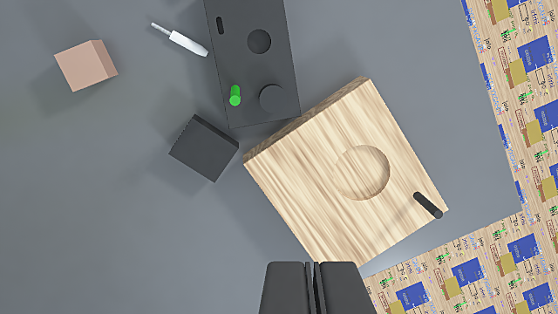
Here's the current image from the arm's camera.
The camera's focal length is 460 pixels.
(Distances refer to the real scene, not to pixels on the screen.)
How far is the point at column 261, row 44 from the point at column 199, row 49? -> ~2.1 inches.
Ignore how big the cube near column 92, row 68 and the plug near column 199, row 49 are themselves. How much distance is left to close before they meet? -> ~1.7 inches.
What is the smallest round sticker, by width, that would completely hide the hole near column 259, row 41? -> ~0.8 inches.
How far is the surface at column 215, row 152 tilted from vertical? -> ~90°.
